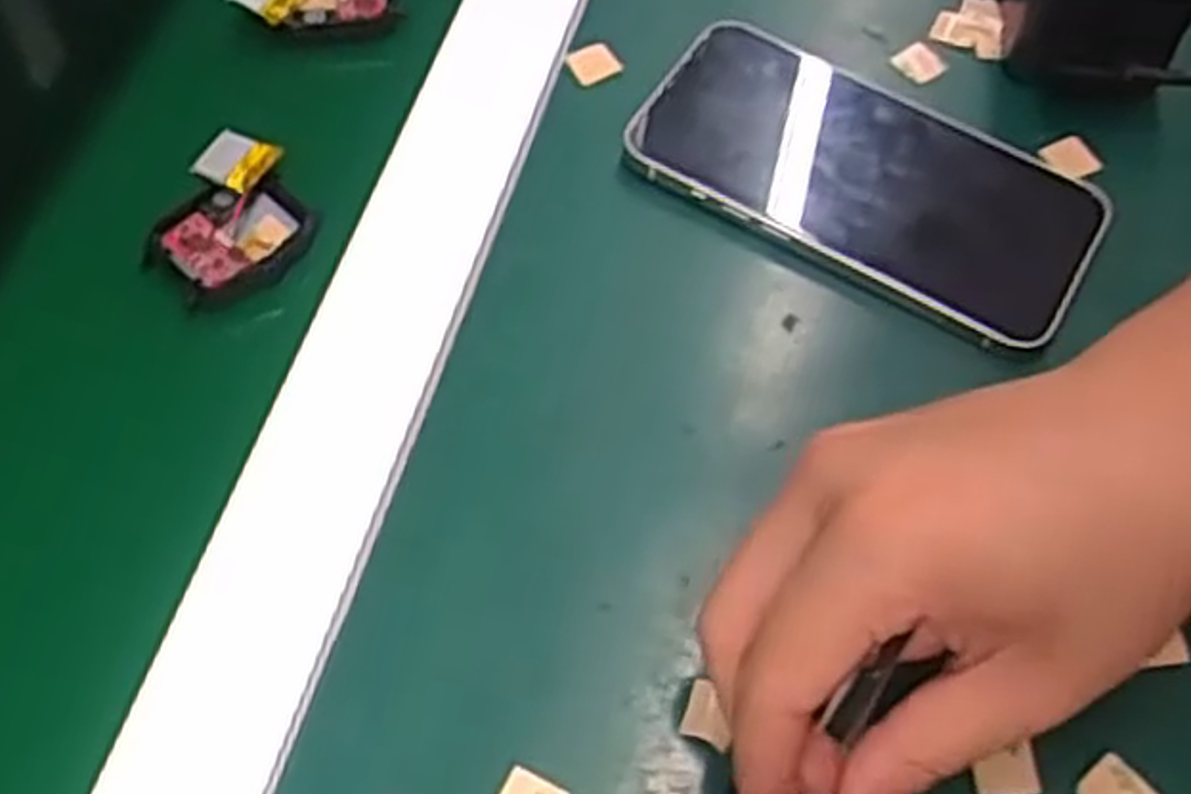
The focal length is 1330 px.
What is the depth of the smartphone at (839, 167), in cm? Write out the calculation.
Edge pixels: (658, 84), (1079, 289)
Actual size across the view ≈ 15.0 cm
Size in the image = sqrt((1079 - 658)^2 + (289 - 84)^2) = 468 px
Distance from the camera = focal length * actual size / size in the image = 1330 * 15.0 / 468 = 42.6 cm
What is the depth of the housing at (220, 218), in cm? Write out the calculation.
Edge pixels: (282, 150), (179, 282)
Actual size across the view ≈ 5.1 cm
Size in the image = sqrt((282 - 179)^2 + (282 - 150)^2) = 167 px
Distance from the camera = focal length * actual size / size in the image = 1330 * 5.1 / 167 = 40.6 cm
